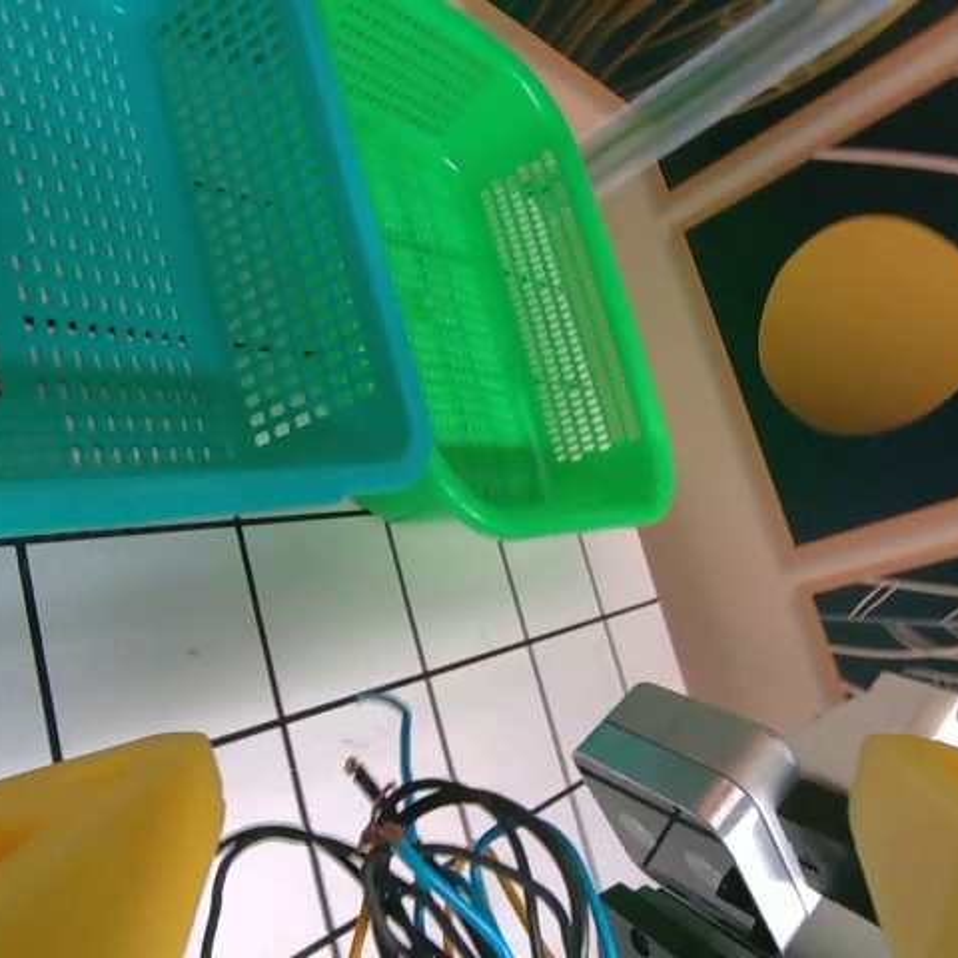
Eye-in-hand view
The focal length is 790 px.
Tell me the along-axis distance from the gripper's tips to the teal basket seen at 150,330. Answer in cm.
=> Looks like 31.1 cm.
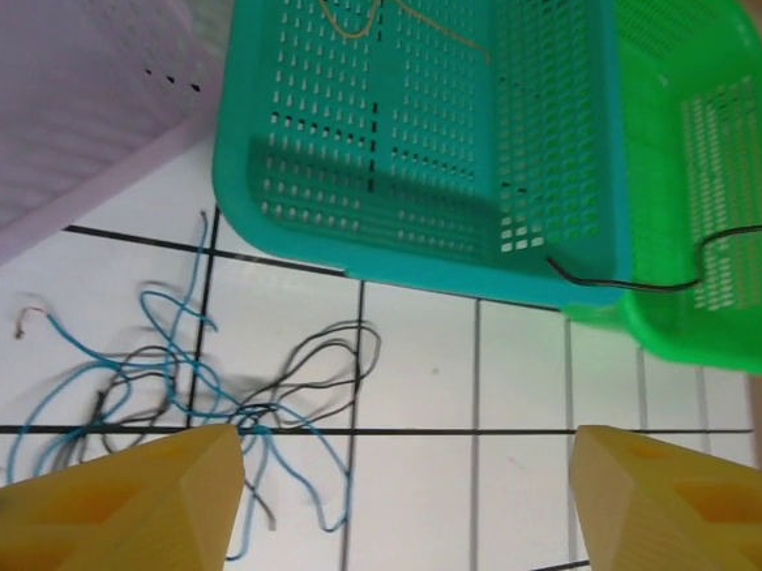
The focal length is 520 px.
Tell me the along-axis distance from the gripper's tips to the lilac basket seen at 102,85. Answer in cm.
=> Looks like 22.7 cm.
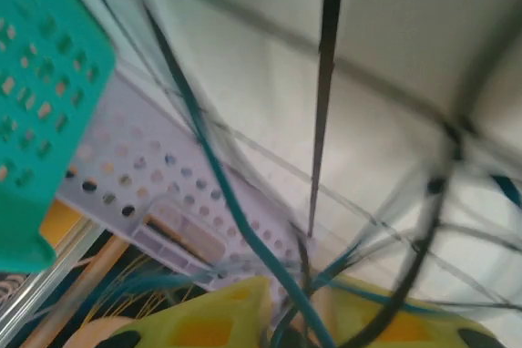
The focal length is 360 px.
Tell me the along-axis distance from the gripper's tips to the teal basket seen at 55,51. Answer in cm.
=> Looks like 8.1 cm.
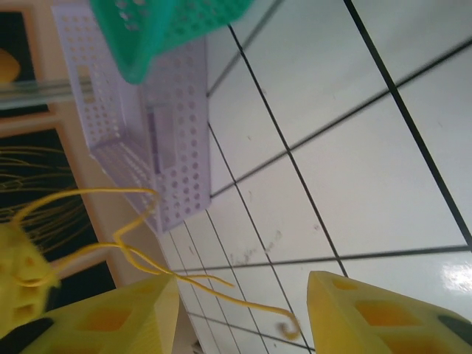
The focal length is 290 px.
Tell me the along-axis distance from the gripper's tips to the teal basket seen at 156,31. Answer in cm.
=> Looks like 11.0 cm.
